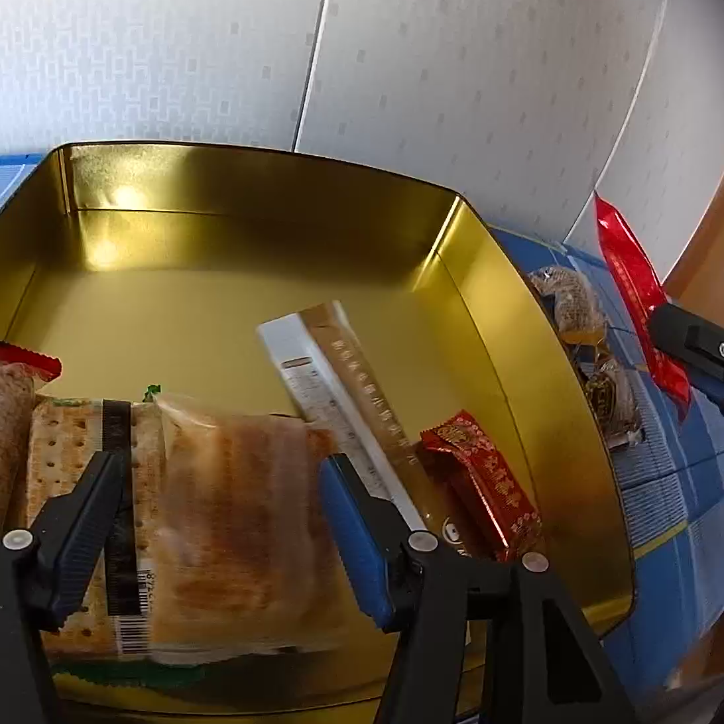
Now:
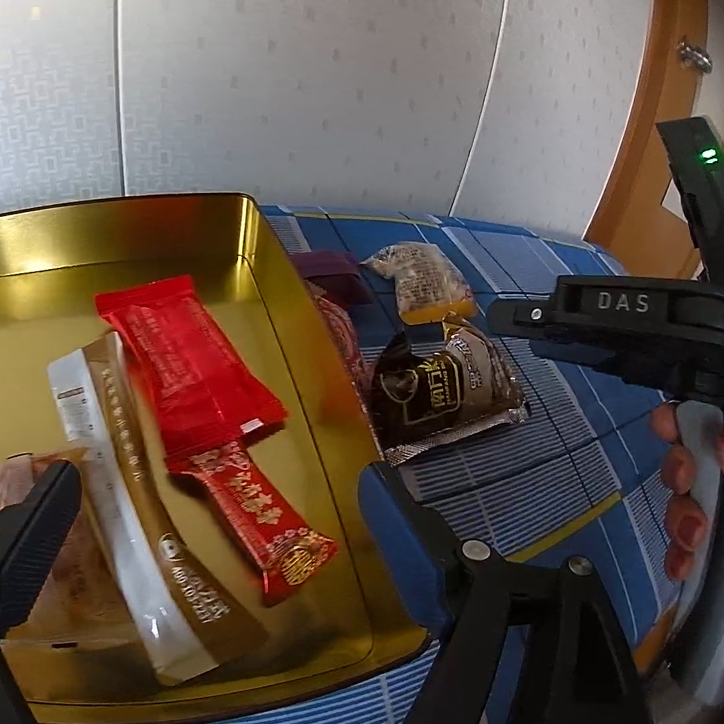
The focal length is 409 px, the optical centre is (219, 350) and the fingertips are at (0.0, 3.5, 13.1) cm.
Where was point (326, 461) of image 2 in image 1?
[529, 453]
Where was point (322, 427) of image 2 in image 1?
[528, 421]
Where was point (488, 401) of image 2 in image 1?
[621, 422]
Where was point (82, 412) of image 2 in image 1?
[316, 385]
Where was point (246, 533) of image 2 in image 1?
[496, 514]
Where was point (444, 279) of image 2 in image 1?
[591, 307]
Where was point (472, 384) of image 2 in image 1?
[617, 405]
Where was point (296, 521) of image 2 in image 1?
[528, 505]
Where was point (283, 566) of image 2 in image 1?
[521, 545]
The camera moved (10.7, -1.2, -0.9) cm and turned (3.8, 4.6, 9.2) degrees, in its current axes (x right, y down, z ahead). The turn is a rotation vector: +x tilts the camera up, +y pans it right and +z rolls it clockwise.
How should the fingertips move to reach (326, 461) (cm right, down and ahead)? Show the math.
Match in image 1: (529, 453)
Lens distortion: too large to triangulate
Depth by eye ≈ 18.1 cm
Right of the camera ≈ 5.0 cm
Down from the camera ≈ 5.2 cm
Offset = (right, down, depth) − fingertips = (5.0, 5.2, 18.1) − (0.0, 3.5, 13.1) = (5.0, 1.7, 5.0) cm
Between the fingers? no
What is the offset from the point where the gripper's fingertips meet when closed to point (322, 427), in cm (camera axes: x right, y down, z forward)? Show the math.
Match in image 1: (528, 421)
Lens distortion: too large to triangulate
Depth by eye ≈ 18.5 cm
Right of the camera ≈ 4.9 cm
Down from the camera ≈ 3.6 cm
Offset = (right, down, depth) − fingertips = (4.9, 3.6, 18.5) − (0.0, 3.5, 13.1) = (4.9, 0.1, 5.4) cm
Between the fingers? no
